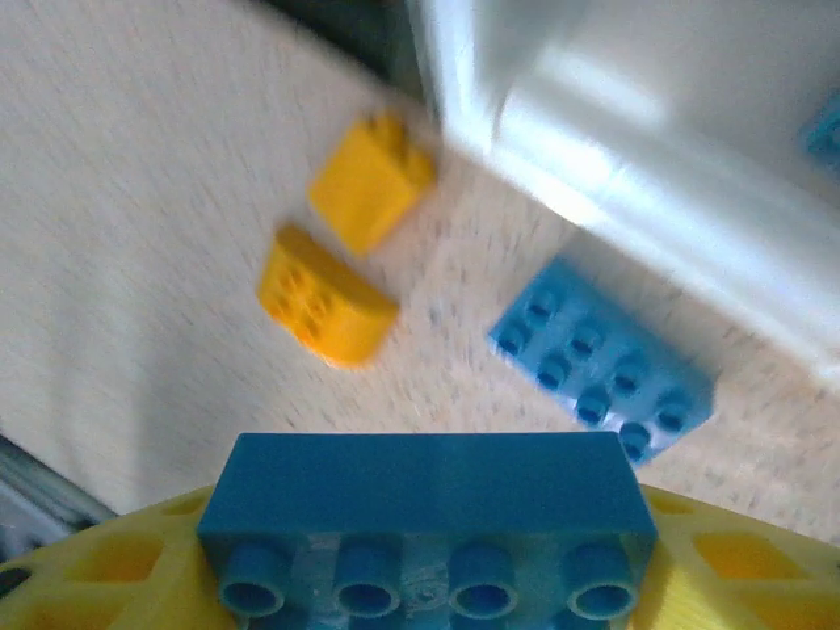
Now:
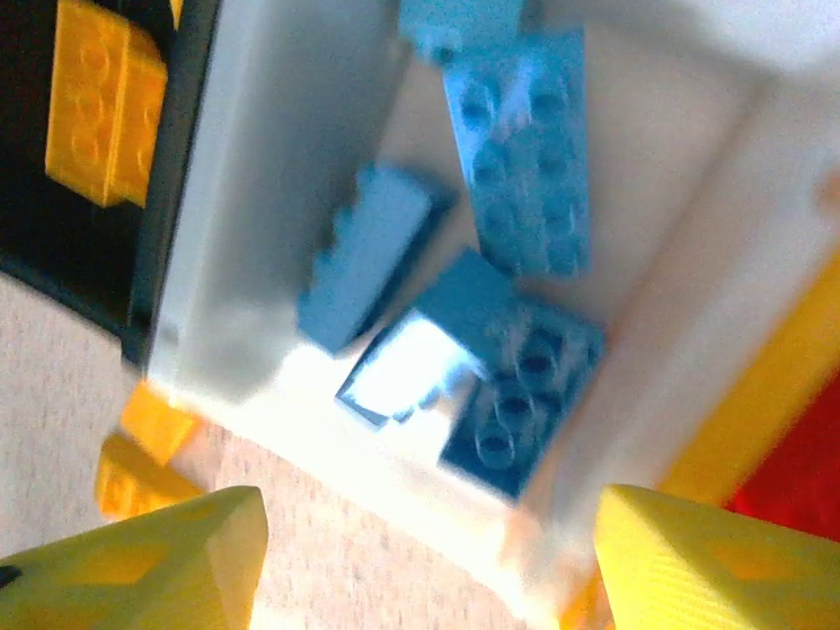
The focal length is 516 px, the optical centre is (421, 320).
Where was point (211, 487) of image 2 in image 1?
[406, 301]
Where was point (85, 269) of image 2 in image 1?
out of view
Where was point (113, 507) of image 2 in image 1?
[284, 307]
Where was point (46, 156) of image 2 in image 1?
out of view
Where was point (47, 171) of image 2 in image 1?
out of view
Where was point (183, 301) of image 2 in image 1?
out of view
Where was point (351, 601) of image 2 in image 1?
hidden
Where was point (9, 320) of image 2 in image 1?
[167, 72]
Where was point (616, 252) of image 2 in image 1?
out of view
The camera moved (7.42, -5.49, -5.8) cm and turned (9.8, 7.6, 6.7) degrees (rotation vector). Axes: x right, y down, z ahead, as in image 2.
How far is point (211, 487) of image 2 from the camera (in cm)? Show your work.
In image 1: (406, 301)
Lens distortion: small
Without the rotation = (406, 301) rotated by (-9.8, -7.6, -6.7) degrees = (339, 396)
Shift in x = 339 - 211 = 128 px
Pixels from centre = 339 - 421 = -82 px
Depth = (focal length * move right - pixels from centre * move ahead) / shift = (516 * 7.42 - (-82) * (-5.8)) / 128 = (3828.72 - 475.6) / 128 = 3353.12 / 128 = 26.2 cm
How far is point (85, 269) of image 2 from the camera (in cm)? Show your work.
In image 1: out of view, so can't triangulate
Depth by eye ~ 20.7 cm
